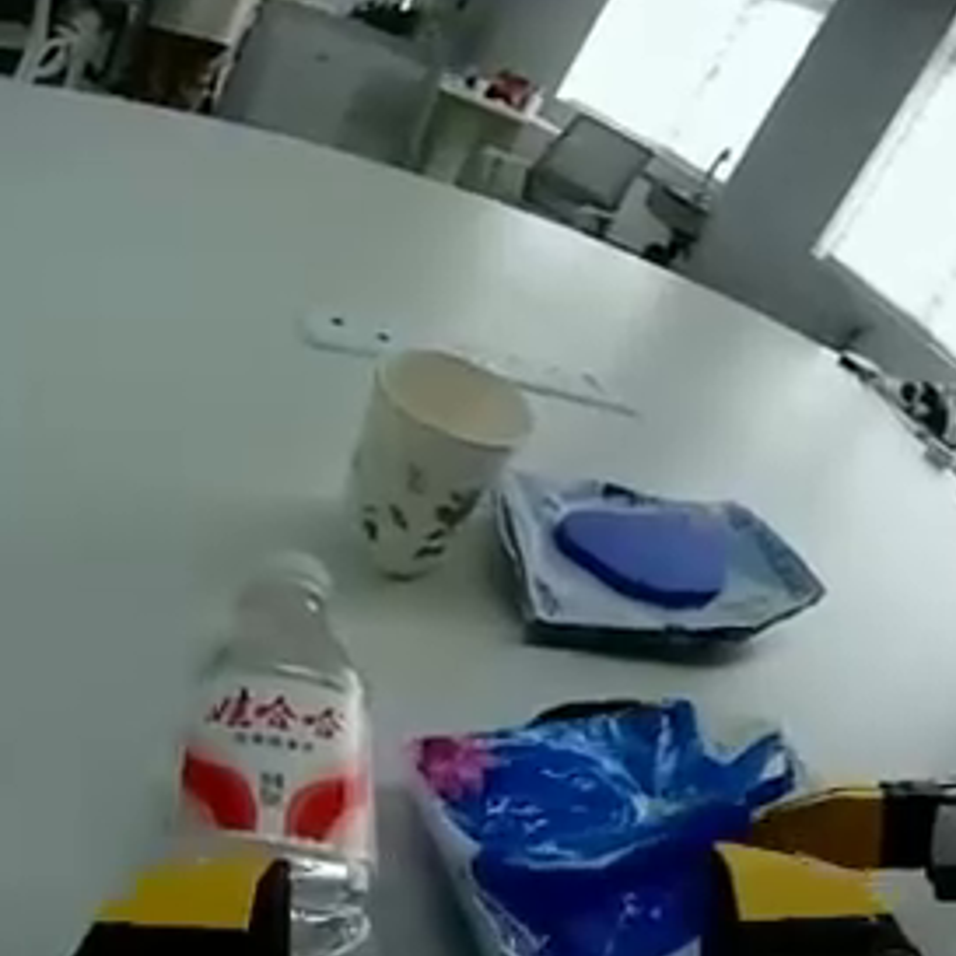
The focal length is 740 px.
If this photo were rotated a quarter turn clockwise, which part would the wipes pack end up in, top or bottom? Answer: bottom
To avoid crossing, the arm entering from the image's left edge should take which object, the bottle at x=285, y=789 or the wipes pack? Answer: the bottle
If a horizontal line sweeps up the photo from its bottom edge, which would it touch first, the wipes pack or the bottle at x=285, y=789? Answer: the bottle
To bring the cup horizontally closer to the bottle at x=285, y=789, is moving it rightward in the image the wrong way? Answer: yes
